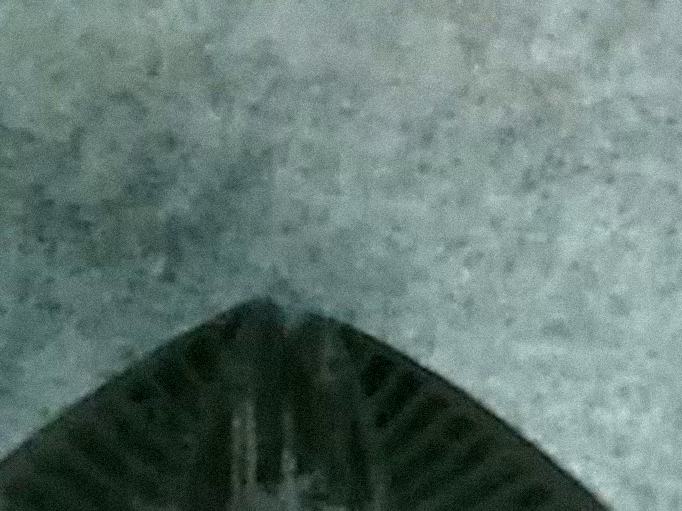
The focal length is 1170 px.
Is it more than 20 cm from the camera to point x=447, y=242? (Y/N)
N
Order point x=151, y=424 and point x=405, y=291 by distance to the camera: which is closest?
point x=151, y=424
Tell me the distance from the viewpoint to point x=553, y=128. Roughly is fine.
around 14 cm
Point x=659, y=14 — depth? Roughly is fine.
around 14 cm
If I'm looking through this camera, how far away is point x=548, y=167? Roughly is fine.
around 14 cm
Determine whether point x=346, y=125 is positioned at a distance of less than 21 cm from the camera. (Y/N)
Y
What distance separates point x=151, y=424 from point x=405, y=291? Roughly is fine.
around 5 cm
